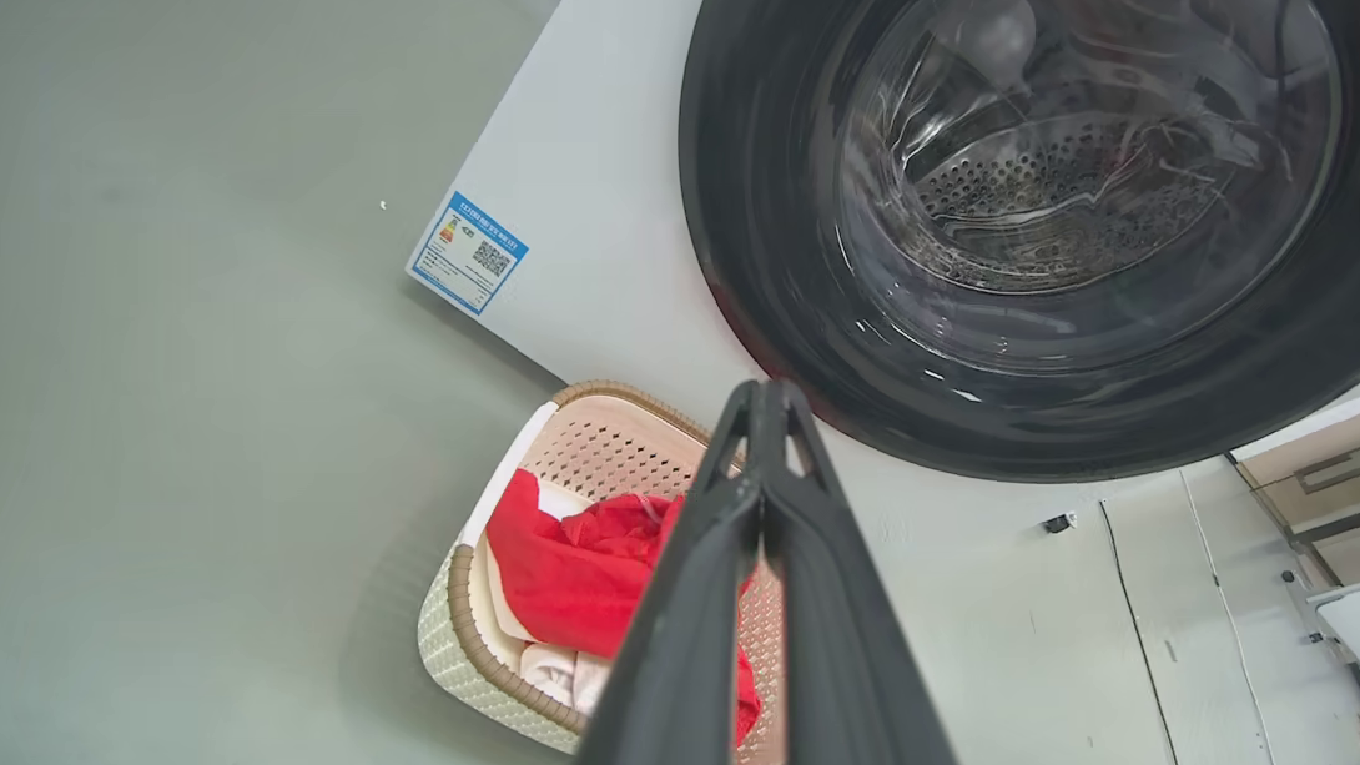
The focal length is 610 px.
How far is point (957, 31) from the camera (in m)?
0.357
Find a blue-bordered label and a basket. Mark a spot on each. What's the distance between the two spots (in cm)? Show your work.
Blue-bordered label: at (472, 253), depth ≈ 49.0 cm
Basket: at (610, 443), depth ≈ 46.9 cm
Offset across the image ≈ 19.1 cm
Depth offset = 49.0 - 46.9 = 2.1 cm
Total distance = √(offset across the image² + depth offset²) = √(19.1² + 2.1²) = 19.2 cm
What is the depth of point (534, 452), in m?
0.459
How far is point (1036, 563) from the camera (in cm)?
124.1
